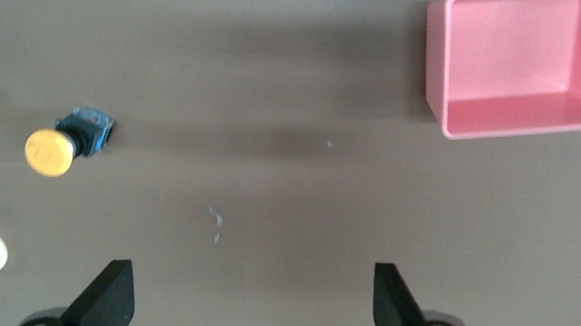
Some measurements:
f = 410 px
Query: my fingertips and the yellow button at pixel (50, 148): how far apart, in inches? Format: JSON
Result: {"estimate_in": 9.5}
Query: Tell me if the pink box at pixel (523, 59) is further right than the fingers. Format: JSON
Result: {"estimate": true}
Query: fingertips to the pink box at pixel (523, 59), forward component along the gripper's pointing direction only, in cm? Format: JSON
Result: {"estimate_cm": 21.1}
